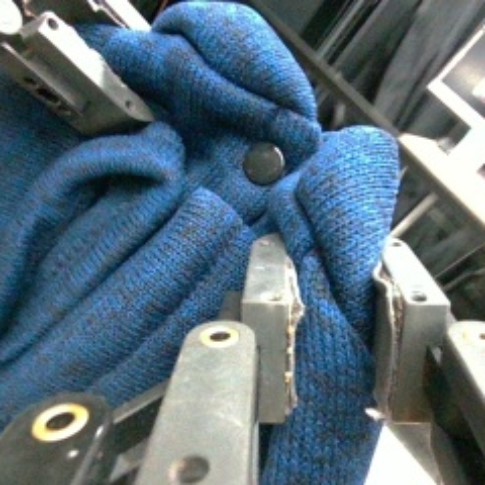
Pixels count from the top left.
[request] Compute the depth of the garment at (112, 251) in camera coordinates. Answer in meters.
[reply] 0.119 m.
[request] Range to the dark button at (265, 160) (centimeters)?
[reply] 11.9 cm.
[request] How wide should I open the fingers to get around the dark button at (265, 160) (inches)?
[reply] 0.4 in.
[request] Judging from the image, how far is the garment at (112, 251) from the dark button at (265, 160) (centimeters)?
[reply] 4.8 cm.
